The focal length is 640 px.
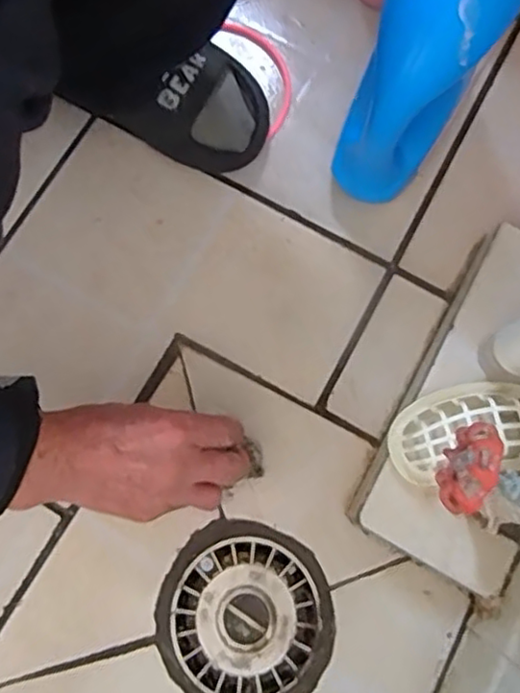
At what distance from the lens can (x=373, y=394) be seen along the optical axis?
53.5 cm

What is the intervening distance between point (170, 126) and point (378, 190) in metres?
0.183

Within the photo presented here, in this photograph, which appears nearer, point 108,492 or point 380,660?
point 108,492

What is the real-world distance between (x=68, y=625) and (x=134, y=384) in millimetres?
181

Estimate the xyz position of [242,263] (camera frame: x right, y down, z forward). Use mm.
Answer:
(-15, -74, 553)

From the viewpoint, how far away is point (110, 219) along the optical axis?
550 mm

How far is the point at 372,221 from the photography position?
55.8 cm

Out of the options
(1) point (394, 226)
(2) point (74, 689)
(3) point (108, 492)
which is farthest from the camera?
(1) point (394, 226)

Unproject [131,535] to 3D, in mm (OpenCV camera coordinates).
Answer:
(-99, 141, 517)

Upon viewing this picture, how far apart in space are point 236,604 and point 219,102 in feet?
1.319

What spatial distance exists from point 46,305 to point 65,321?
22 mm

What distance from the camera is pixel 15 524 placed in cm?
51.8

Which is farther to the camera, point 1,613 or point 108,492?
point 1,613

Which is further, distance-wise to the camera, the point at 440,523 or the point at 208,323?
the point at 208,323

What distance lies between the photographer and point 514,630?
441mm

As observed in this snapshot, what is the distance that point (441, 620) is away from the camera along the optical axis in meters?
0.507

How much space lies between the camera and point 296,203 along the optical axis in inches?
21.82

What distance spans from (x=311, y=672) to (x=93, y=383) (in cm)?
27.0

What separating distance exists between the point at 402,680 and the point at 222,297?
0.315m

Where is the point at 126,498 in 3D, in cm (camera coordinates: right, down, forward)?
(-9.0, 9.9, 44.5)

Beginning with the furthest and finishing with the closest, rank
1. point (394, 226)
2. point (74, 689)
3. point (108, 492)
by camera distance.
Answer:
point (394, 226)
point (74, 689)
point (108, 492)

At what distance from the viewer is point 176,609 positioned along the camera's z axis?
51.5 centimetres

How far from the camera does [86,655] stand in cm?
50.4
